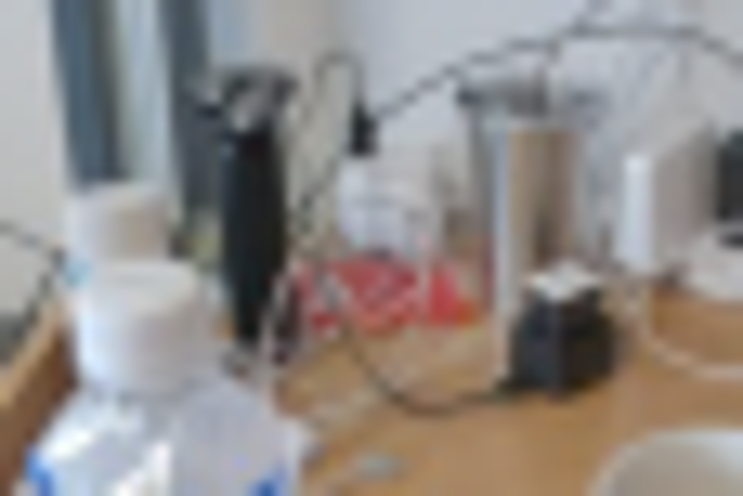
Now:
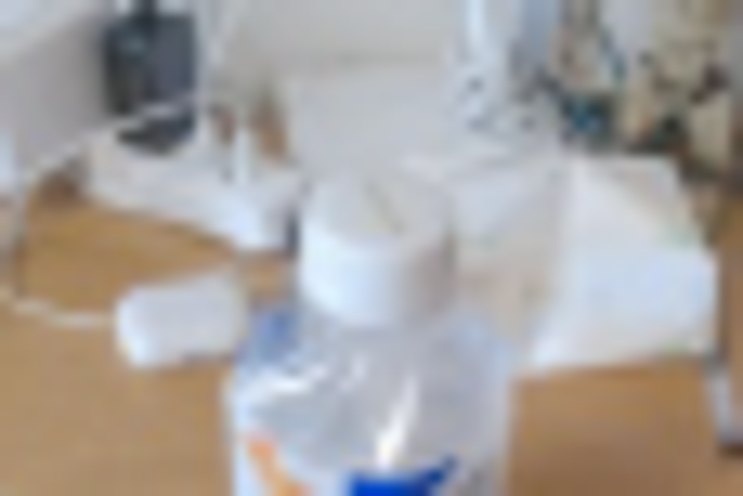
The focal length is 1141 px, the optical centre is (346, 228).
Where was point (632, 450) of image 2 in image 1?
out of view
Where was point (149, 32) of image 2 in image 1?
out of view
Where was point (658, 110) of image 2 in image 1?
out of view
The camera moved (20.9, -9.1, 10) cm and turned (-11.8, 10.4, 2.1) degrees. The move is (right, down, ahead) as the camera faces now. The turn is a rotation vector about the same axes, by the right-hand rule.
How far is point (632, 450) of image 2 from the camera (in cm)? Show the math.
In image 1: out of view, so can't triangulate
Estimated depth ≈ 43.6 cm
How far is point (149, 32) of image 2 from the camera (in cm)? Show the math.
In image 1: out of view, so can't triangulate
Estimated depth ≈ 52.3 cm
